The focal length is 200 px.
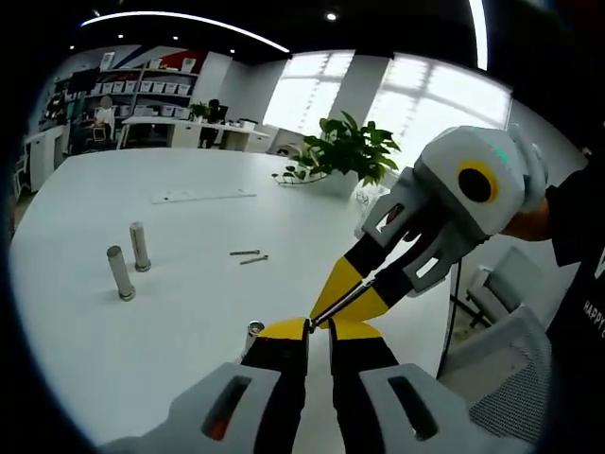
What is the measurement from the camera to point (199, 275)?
0.234 meters

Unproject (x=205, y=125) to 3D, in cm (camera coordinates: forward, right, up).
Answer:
(232.3, -160.7, 153.6)

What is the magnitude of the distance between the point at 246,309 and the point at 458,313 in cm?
231.4

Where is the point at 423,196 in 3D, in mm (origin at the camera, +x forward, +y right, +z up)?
(130, 79, 25)

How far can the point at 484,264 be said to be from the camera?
158.5 cm

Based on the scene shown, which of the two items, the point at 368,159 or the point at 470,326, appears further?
the point at 470,326

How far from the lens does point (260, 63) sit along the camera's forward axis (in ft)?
12.259

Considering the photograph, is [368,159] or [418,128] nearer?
[368,159]

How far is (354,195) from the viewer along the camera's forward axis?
0.972 meters

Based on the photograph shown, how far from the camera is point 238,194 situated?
1.664 ft

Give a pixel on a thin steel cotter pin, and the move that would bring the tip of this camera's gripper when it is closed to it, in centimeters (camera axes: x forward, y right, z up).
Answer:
(345,301), offset (1.8, 1.8, 0.8)

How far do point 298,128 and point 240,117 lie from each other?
2.238 m

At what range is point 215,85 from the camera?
3.617 m

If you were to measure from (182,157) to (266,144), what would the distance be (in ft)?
8.969

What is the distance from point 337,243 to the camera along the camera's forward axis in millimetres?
459

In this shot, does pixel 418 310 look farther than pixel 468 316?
No

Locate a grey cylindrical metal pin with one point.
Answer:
(252, 331)

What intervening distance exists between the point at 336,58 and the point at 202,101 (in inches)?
133.53

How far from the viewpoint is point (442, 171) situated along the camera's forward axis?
100 mm
